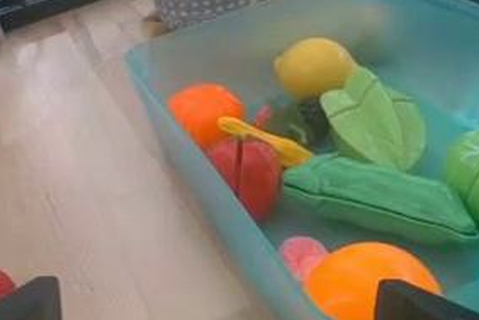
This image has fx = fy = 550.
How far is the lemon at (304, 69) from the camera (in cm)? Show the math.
True span ~ 4.7 cm
Edges: (280, 79), (349, 52)
Apparent span = sqrt((349 - 280)**2 + (79 - 52)**2) = 74 px
Distance = focal length * true span / apparent span = 550 * 4.7 / 74 = 34.9 cm
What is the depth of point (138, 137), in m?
0.41
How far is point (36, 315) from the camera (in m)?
0.09
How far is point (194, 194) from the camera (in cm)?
34.2
